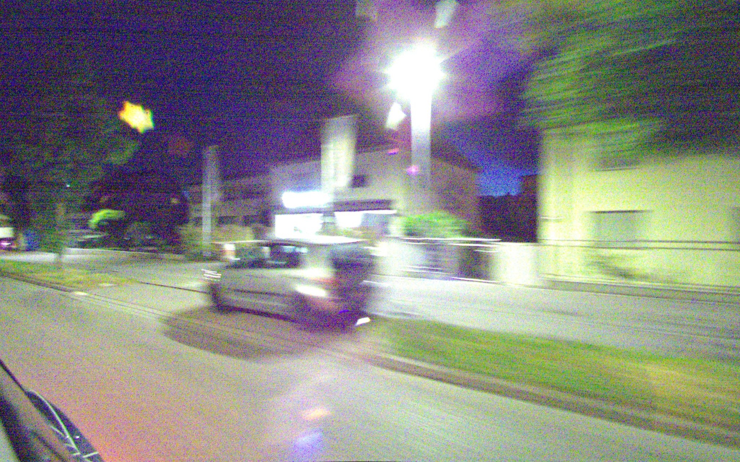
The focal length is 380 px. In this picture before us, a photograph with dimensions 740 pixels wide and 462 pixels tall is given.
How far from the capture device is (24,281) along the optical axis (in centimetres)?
1321

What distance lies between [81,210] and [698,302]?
746 inches

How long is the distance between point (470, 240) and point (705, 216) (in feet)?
27.4

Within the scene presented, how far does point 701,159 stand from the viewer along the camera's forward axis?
12651 millimetres

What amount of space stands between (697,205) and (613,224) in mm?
2412

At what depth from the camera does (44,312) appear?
7.70 meters

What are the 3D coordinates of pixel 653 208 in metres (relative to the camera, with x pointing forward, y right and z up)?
(13.43, 10.09, 0.71)

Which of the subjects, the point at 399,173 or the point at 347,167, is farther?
the point at 399,173

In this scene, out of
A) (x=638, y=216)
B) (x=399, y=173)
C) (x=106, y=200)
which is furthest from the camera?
(x=106, y=200)

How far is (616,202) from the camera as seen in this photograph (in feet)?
46.1

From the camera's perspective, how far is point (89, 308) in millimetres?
8020

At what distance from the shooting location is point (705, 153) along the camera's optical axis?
1261 centimetres

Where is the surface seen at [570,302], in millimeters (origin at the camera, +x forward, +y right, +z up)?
(7733, 4159, -1428)

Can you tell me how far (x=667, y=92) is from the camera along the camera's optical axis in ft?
10.2

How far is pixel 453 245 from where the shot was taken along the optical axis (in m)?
11.2

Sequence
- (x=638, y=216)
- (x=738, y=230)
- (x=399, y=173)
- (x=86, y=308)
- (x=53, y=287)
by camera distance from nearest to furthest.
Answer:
(x=86, y=308)
(x=53, y=287)
(x=738, y=230)
(x=638, y=216)
(x=399, y=173)

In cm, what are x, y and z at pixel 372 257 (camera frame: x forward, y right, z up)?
(669, 15, -47)

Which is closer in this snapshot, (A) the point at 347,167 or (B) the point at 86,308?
(B) the point at 86,308

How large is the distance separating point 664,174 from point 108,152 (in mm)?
19264

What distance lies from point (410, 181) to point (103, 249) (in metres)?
25.4

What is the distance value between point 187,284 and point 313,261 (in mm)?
6896

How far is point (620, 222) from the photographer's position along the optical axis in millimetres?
14145

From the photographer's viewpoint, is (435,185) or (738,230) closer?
(738,230)
